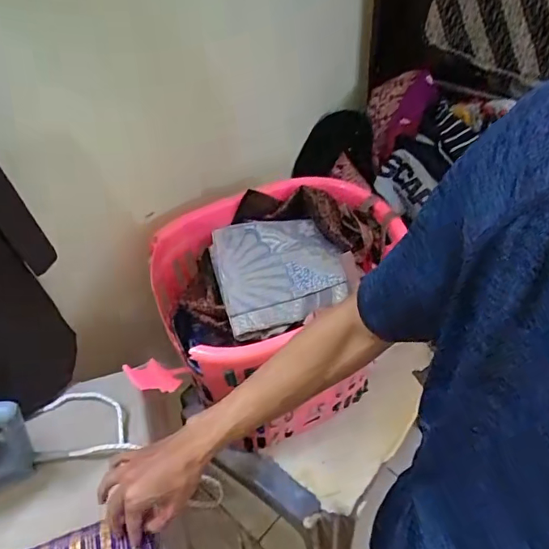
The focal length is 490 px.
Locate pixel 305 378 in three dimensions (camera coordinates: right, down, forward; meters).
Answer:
(0.032, 0.106, 0.499)

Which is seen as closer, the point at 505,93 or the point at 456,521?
the point at 456,521

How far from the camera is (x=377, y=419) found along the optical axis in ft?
3.510

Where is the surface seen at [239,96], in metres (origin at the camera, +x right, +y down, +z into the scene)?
(-0.075, -0.381, 1.048)

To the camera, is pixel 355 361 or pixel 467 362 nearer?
pixel 467 362

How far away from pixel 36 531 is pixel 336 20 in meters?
1.097

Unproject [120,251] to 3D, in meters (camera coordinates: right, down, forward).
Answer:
(-0.299, -0.045, 0.947)

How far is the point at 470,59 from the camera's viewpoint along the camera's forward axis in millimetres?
1087

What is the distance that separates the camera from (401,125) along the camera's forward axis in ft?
3.538

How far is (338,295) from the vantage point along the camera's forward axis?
784 millimetres

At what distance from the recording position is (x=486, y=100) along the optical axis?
106.0cm

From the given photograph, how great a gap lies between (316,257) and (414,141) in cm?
40.3

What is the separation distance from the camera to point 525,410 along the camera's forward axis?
0.299 meters

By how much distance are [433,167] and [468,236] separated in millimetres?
850

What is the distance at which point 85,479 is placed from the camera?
2.130ft

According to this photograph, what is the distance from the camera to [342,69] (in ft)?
4.012

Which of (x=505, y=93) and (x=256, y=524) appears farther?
(x=256, y=524)

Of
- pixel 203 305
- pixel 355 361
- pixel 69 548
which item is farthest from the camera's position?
pixel 203 305

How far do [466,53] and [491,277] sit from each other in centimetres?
97.7

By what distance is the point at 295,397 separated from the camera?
0.519 meters

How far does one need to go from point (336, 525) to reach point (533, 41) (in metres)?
1.028

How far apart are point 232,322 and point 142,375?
16.2cm

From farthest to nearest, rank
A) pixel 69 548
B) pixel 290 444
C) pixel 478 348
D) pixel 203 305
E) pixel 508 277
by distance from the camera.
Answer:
pixel 290 444
pixel 203 305
pixel 69 548
pixel 478 348
pixel 508 277
